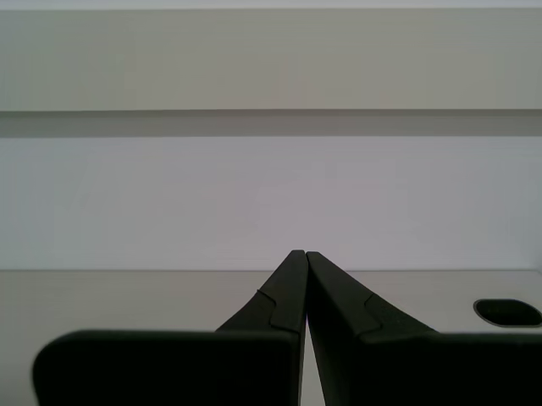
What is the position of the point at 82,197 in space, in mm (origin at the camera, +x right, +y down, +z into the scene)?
(-325, -12, 544)

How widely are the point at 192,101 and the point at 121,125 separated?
0.431 ft

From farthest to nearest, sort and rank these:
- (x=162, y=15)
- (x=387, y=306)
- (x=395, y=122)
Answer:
(x=395, y=122)
(x=162, y=15)
(x=387, y=306)

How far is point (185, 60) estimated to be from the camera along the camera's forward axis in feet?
1.412

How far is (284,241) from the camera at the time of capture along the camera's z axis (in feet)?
1.884

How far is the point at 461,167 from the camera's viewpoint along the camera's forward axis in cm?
52.9

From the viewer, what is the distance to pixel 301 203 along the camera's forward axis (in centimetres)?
55.0

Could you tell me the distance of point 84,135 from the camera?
19.97 inches

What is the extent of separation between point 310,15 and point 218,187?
28.2cm

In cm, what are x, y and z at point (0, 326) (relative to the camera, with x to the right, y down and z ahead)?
(-40.6, 18.0, 47.8)

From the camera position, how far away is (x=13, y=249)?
576mm

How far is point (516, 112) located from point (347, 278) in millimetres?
564

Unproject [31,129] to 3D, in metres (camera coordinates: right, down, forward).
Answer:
(-0.381, -0.117, 0.503)

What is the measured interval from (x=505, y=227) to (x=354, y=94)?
36.7 centimetres

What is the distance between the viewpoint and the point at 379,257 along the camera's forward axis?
587 millimetres

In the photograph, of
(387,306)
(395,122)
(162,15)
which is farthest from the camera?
(395,122)

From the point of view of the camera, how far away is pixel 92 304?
0.517 metres

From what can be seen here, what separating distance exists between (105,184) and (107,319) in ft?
0.698

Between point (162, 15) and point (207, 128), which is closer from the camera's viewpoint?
point (162, 15)

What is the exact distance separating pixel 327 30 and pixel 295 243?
332 mm

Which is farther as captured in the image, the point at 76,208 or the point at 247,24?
the point at 76,208

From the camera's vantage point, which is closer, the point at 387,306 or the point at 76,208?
the point at 387,306

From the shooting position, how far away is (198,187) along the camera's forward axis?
1.767 ft
